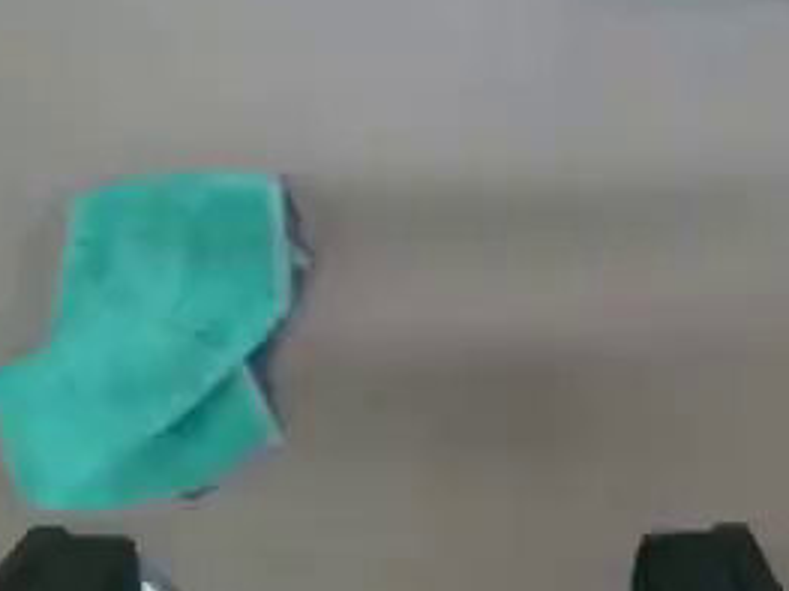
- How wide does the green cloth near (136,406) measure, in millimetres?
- 100 mm
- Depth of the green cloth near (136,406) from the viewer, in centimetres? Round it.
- 45 cm
